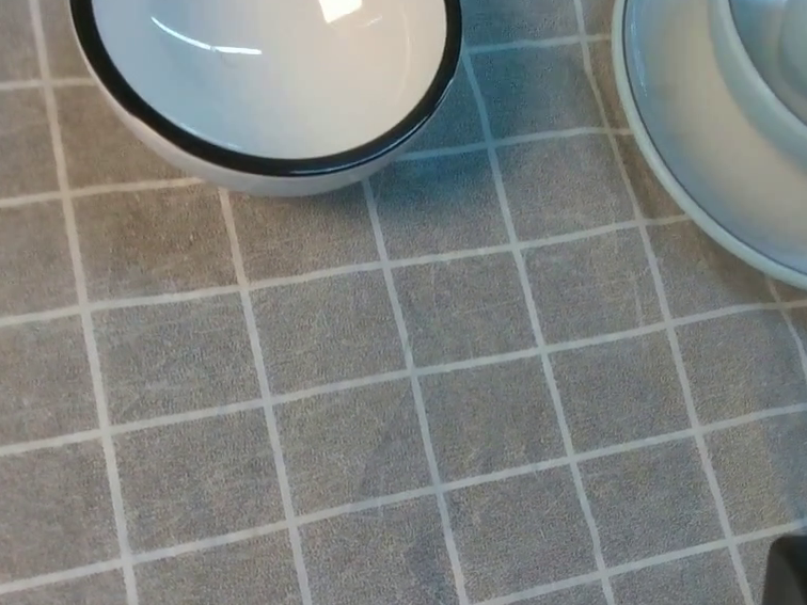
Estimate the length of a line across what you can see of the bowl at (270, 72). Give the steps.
Actual size ~ 10.0 cm
Edges: (97, 82), (449, 82)
Apparent size = 449 - 97 = 352 px
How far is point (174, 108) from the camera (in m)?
0.280
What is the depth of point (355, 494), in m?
0.304
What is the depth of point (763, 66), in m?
0.355
